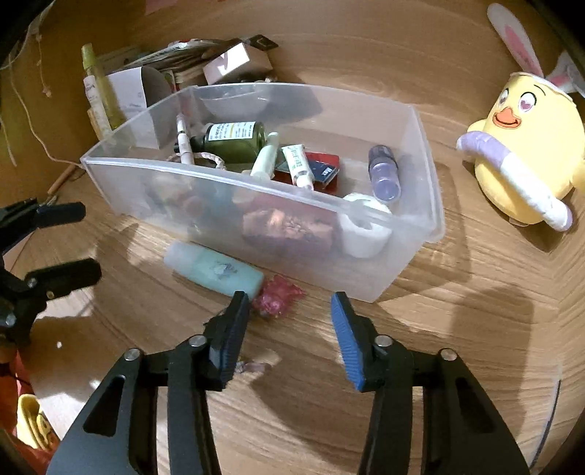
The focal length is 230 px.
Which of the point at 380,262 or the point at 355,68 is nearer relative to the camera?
the point at 380,262

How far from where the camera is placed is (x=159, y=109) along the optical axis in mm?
186

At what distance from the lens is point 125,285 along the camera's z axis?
0.461ft

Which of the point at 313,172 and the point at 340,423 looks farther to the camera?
the point at 313,172

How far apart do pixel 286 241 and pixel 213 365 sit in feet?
0.22

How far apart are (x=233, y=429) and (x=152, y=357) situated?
6.3 cm

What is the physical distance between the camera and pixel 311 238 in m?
0.10

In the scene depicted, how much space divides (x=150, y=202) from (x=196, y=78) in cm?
22.8

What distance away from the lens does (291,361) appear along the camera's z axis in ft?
0.36

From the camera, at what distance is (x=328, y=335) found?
0.12 metres

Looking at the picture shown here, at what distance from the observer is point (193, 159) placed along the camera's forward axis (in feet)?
0.57

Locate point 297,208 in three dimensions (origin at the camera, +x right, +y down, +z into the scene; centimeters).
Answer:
(0.3, -1.3, 8.7)

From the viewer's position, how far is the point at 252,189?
8.6 centimetres

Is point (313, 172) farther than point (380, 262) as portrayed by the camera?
Yes

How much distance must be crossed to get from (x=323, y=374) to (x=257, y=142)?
0.605ft

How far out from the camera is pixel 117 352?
108mm

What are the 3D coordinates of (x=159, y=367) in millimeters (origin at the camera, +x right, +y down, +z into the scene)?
(-46, 45, 62)

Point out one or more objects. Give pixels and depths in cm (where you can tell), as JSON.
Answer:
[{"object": "clear plastic bin", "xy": [219, 175]}, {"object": "pale teal bottle", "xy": [216, 270], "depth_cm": 13.1}, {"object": "purple bottle", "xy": [384, 172], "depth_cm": 14.3}, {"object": "small trinket", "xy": [240, 367]}, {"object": "white tape roll", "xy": [366, 234], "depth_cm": 8.4}, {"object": "pink wrapper", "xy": [278, 296], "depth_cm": 13.0}]
